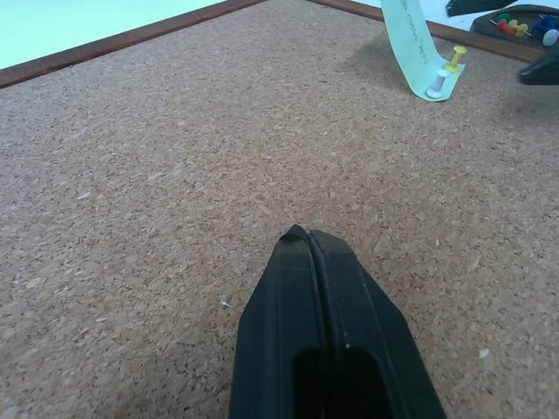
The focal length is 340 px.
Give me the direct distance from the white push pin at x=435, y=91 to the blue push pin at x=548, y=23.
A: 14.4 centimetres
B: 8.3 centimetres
A: 14.4 centimetres
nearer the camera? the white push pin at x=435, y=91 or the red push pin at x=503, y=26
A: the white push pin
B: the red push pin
A: the white push pin
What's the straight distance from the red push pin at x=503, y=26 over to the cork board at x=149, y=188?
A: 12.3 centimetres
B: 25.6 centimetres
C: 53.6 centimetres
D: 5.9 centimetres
B: 25.6 centimetres
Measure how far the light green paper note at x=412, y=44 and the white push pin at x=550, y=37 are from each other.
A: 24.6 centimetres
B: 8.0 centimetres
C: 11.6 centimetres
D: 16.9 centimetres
C: 11.6 centimetres
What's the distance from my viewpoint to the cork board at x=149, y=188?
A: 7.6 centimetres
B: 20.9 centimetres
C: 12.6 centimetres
C: 12.6 centimetres
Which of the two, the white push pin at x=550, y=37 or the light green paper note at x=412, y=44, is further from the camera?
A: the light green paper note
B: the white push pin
B: the white push pin
